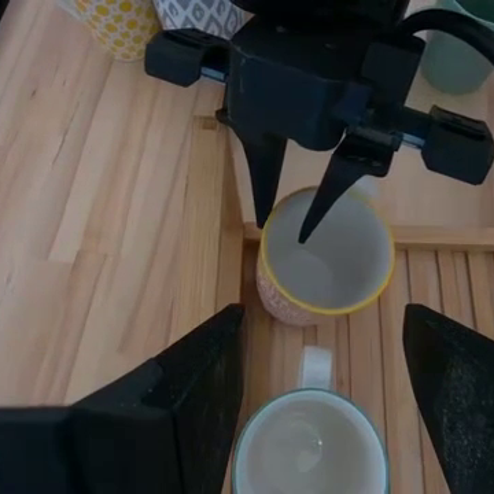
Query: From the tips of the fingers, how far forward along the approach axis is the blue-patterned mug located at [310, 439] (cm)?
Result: 10.3 centimetres
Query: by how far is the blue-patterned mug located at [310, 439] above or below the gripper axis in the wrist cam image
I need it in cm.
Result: Down by 13.1 centimetres
